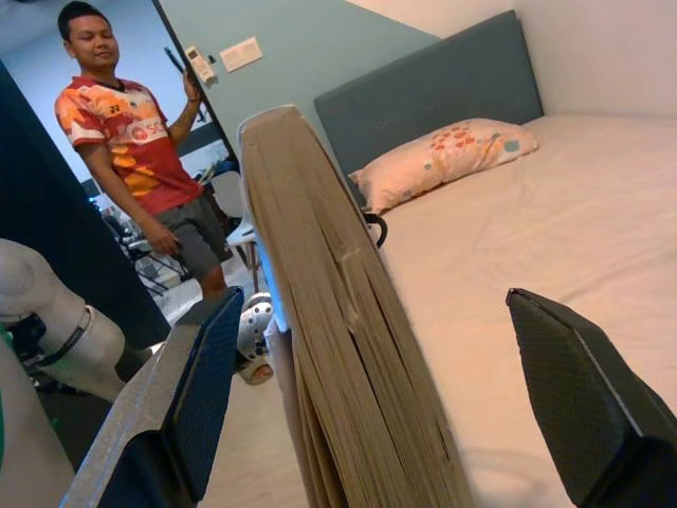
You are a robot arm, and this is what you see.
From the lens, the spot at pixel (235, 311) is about 4in away.
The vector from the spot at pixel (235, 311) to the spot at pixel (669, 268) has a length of 31in.
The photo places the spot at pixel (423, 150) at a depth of 57in.
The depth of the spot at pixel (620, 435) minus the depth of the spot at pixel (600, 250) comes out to -28in.
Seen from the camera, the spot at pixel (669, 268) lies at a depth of 26in.
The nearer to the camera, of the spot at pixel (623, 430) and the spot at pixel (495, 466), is the spot at pixel (623, 430).
